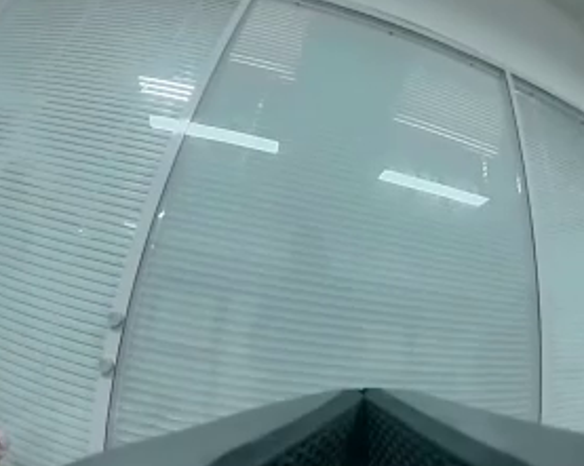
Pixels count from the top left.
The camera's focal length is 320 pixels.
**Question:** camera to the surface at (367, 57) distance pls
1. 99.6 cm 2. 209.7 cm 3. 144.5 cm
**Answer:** 1.

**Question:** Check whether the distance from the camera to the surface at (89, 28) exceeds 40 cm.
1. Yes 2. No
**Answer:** 1.

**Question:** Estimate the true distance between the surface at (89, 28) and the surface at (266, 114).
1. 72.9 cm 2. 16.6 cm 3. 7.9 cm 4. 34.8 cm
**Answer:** 1.

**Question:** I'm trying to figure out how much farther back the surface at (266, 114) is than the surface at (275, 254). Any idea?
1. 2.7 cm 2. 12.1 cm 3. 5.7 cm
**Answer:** 2.

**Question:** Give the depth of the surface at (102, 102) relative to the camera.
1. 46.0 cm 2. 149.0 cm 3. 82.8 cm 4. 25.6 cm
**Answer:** 3.

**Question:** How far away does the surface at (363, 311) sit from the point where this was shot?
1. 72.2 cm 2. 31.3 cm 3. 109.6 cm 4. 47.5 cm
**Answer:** 1.

